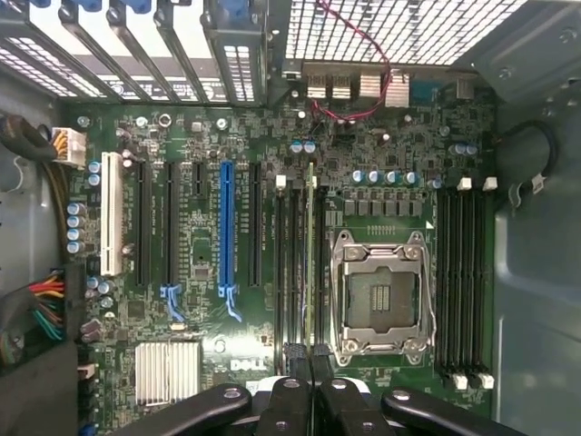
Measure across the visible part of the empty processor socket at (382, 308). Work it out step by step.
Real size ≈ 8.4 cm
Opposite edges: (381, 243), (384, 354)
Apparent size = √((384 − 381)² + (354 − 243)²) = 111 px
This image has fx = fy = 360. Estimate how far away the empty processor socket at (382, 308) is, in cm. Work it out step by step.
Distance = focal length × real size ÷ apparent size = 360 × 8.4 ÷ 111 = 27.2 cm
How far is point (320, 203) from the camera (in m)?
0.270
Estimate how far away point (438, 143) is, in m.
0.278
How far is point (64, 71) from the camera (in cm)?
20.6
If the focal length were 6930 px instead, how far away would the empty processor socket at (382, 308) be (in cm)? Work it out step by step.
Distance = focal length × real size ÷ apparent size = 6930 × 8.4 ÷ 111 = 524.4 cm
